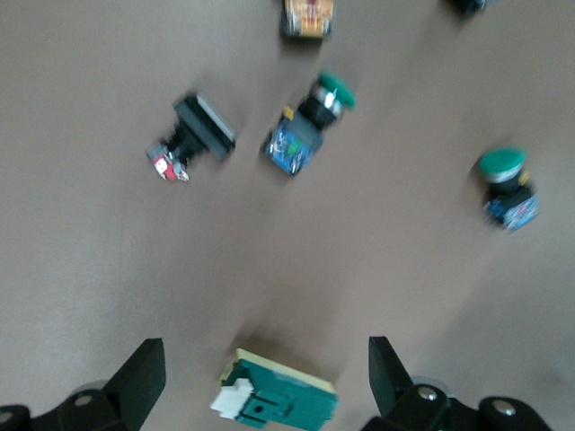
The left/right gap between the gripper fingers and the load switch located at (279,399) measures 0.3 cm right.
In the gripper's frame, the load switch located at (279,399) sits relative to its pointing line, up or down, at 12.5 cm down.
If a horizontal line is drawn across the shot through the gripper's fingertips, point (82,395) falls below it.
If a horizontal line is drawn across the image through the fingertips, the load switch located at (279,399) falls below it.
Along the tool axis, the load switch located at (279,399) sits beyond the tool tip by 14.1 cm.
